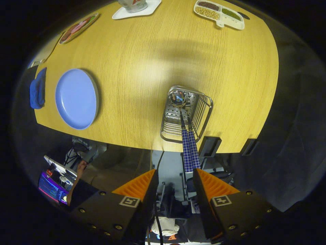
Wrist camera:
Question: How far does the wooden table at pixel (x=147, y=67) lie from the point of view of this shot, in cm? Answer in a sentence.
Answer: The distance between the lens and the wooden table at pixel (x=147, y=67) is 23.6 cm.

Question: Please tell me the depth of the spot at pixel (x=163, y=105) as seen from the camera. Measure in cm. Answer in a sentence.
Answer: The range from the camera to the spot at pixel (x=163, y=105) is 27.9 cm.

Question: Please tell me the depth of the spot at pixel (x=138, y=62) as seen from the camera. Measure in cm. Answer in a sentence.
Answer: The spot at pixel (x=138, y=62) has a depth from the camera of 23.0 cm.

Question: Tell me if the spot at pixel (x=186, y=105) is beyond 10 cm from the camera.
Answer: Yes

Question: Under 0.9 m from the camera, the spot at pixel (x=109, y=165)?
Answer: Yes

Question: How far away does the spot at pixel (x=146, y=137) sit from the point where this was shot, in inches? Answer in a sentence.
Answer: In camera coordinates, the spot at pixel (x=146, y=137) has a depth of 12.8 in.

